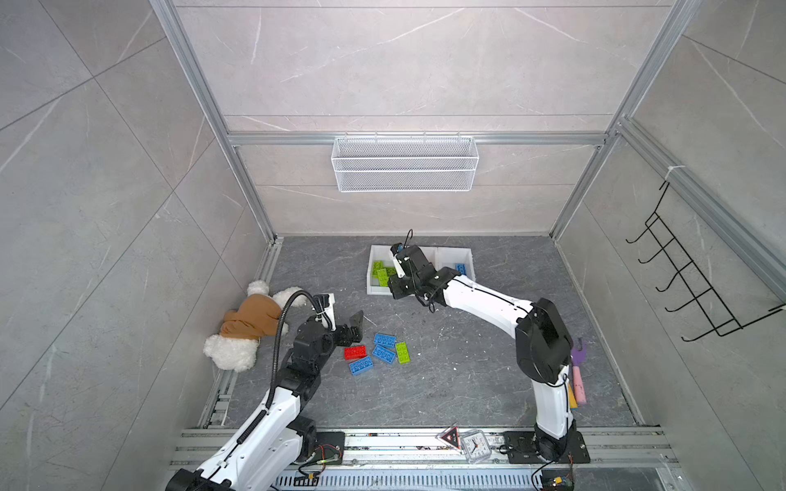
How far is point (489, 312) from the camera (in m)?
0.58
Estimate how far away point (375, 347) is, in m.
0.90
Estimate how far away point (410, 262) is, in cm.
71.1
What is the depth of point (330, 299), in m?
0.73
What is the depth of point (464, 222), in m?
1.22
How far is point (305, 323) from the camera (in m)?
0.65
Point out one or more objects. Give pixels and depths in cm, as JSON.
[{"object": "green lego brick upright", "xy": [403, 353], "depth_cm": 90.4}, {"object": "red lego brick", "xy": [351, 352], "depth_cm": 89.3}, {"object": "blue lego brick", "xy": [381, 353], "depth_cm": 89.2}, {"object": "blue lego brick", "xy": [389, 341], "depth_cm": 91.8}, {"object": "blue lego brick", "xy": [357, 368], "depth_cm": 87.2}, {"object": "white brown plush toy", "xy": [253, 321], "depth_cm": 88.7}]
